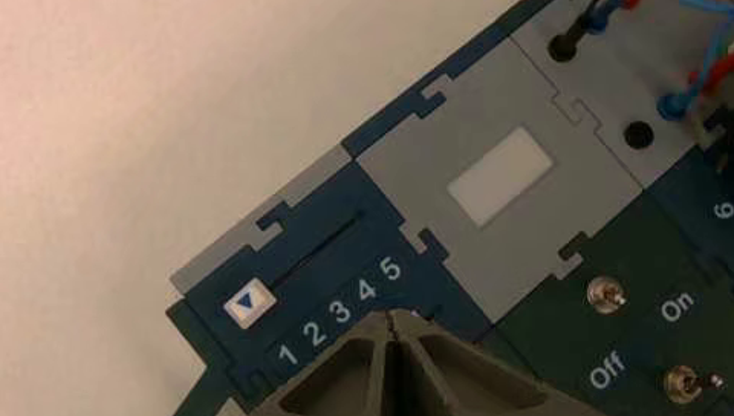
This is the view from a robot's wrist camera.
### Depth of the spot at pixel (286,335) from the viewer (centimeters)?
29.1cm or so.

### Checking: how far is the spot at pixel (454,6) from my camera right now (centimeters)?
Looks like 42.3cm.

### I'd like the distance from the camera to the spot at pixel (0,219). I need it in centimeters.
Estimated at 37.2cm.

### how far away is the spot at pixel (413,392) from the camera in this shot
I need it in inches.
The camera is 4.5in from the spot at pixel (413,392).

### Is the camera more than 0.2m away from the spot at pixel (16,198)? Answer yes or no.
yes

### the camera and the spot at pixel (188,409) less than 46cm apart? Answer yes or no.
yes

